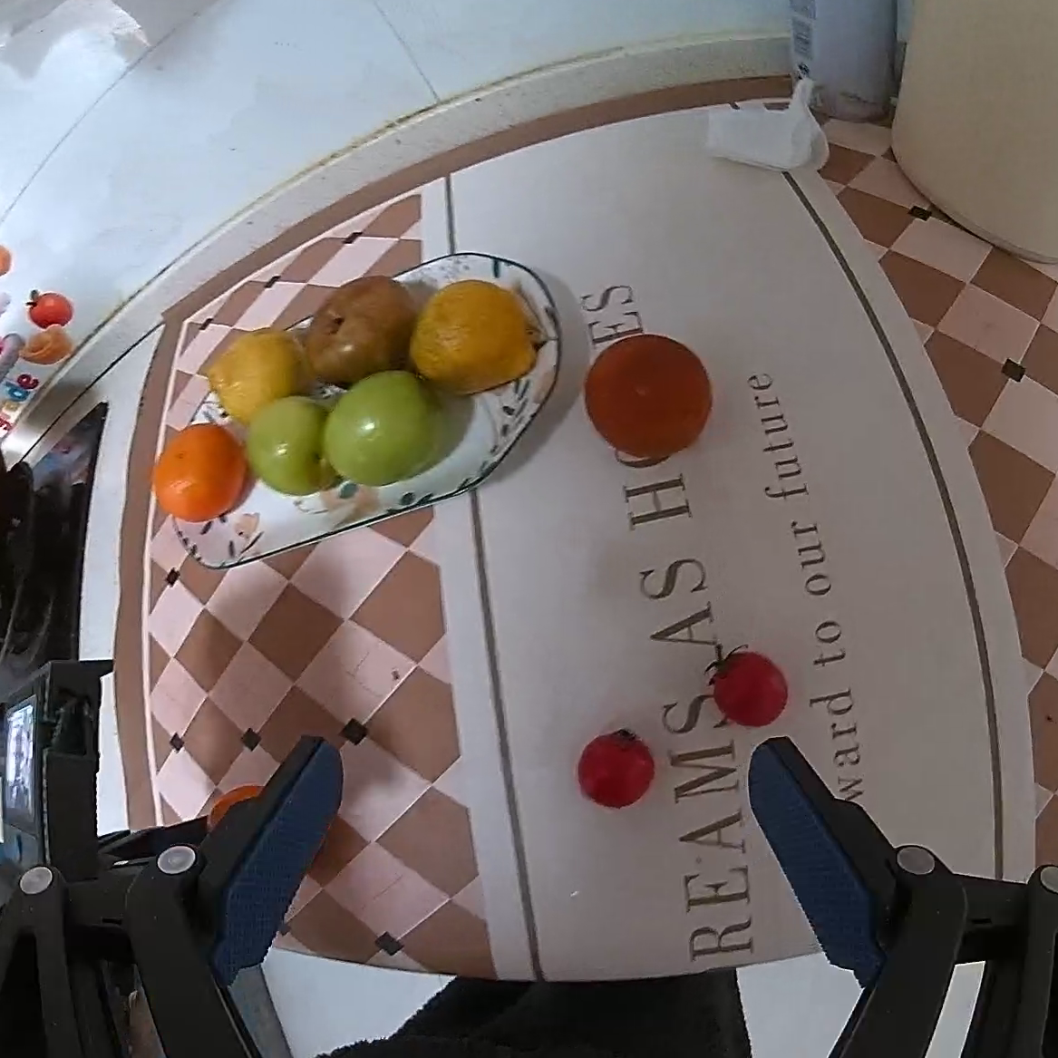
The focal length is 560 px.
If the robot finishes with the small red fruit located at (616, 765) and moves on to the brown pear, is its sideways motion in the image to the left or right?
Answer:
left
Would turning the camera left swing it toward or away from the brown pear?
Answer:
toward
